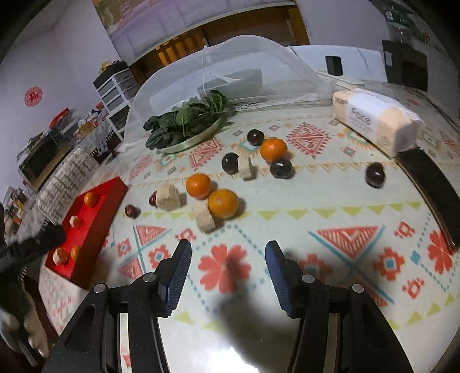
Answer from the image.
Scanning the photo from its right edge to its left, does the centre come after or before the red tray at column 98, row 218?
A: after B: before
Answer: B: before
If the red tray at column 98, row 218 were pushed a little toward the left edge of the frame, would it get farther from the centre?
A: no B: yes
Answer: B: yes
